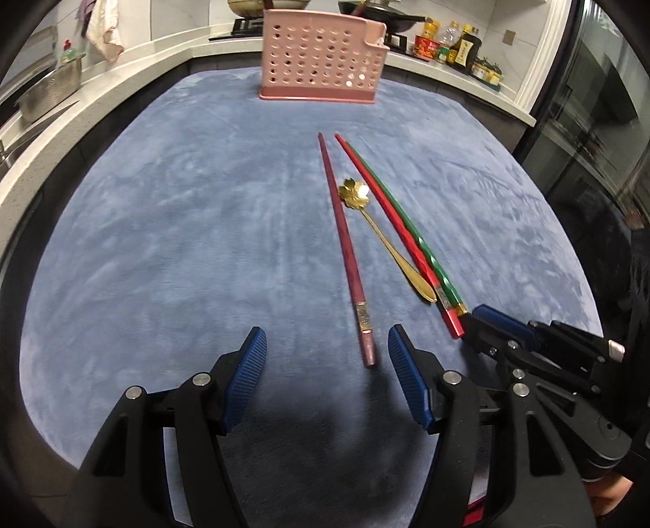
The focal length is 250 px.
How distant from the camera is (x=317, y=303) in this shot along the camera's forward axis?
15.3 centimetres

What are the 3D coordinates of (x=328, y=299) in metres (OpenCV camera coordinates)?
(0.002, 0.022, 0.155)

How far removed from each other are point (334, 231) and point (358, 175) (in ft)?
0.254

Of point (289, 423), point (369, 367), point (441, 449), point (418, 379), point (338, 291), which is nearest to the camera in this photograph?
point (441, 449)

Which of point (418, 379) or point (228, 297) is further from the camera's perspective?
point (228, 297)

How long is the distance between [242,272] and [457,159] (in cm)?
30.6

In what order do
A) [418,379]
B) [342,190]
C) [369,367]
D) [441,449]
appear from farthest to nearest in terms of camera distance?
[342,190] → [369,367] → [418,379] → [441,449]

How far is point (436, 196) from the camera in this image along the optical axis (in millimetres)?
230

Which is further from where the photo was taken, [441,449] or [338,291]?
[338,291]

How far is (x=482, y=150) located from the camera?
1.098 feet

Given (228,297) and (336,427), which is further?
(228,297)

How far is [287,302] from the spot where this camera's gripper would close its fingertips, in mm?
32

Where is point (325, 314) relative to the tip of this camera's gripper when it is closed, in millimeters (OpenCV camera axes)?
(0, -4, 19)

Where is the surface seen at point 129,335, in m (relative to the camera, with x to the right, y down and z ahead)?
(-0.126, 0.046, 0.119)

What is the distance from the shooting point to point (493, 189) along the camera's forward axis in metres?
0.266

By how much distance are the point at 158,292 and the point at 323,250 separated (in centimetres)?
11.9

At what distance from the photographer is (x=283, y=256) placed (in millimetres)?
167

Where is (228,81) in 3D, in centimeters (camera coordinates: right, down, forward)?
(-18.4, -34.2, 35.1)

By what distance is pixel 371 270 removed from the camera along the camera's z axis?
0.171 m

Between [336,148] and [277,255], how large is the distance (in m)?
0.148

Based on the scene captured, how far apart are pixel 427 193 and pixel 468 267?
8.6cm

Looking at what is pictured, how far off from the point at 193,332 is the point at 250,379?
5.9 cm

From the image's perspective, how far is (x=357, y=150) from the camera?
0.825ft

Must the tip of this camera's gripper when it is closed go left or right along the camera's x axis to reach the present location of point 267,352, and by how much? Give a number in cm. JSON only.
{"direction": "left", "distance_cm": 3.3}

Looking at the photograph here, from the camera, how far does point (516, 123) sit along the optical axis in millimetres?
698

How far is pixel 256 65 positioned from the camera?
55.1cm

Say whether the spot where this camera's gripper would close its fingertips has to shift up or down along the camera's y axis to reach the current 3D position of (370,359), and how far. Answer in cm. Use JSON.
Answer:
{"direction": "down", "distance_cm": 2.0}
